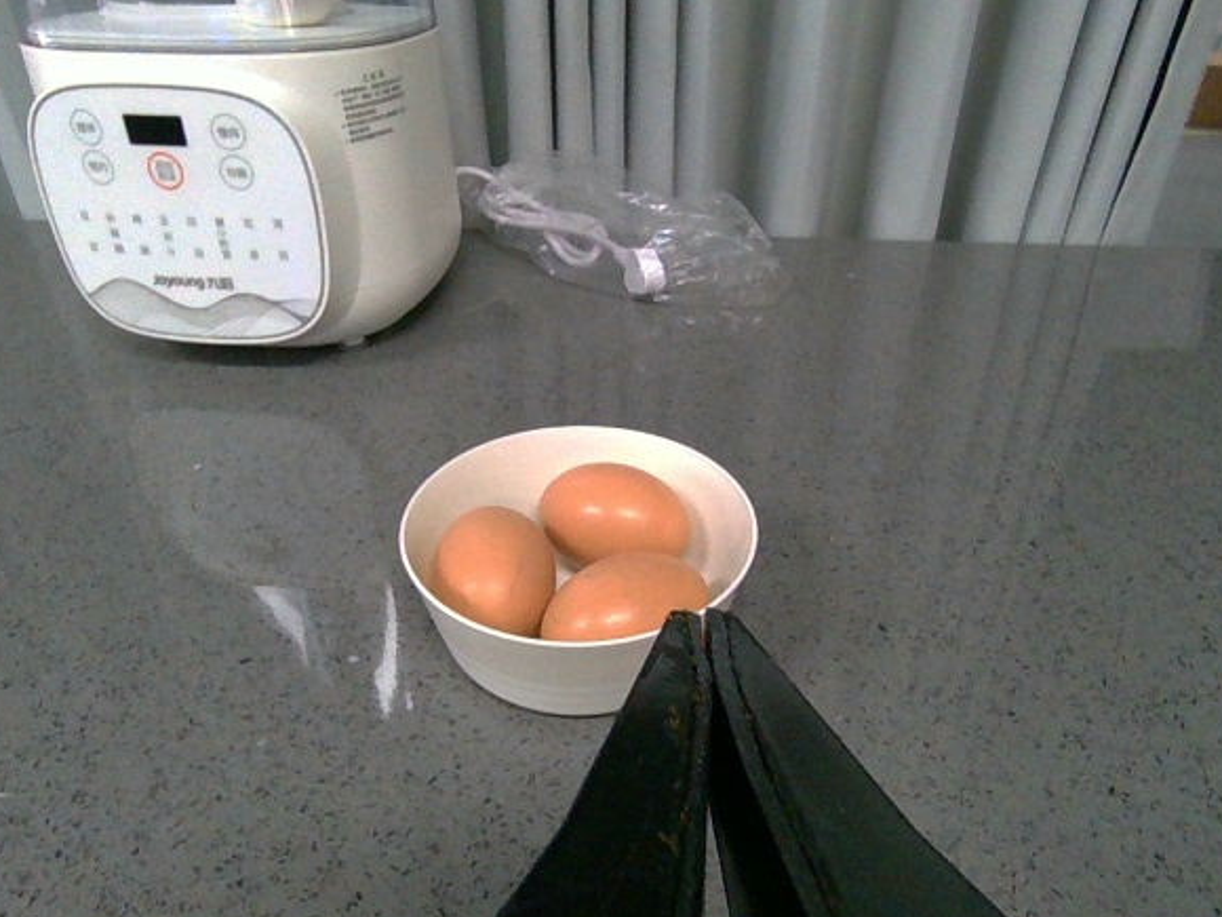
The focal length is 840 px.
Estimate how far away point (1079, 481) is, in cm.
38.4
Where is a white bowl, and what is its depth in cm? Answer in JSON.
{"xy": [548, 677], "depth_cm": 24.3}
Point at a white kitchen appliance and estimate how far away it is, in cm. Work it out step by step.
Location: (243, 142)
Edge pixels: (29, 149), (443, 113)
Size in pixels = sqrt((443 - 29)^2 + (149 - 113)^2) = 416 px
Real size ≈ 21.0 cm
Depth = focal length * real size / size in pixels = 840 * 21.0 / 416 = 42.4 cm
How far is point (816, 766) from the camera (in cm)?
7.2
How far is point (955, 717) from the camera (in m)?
0.27
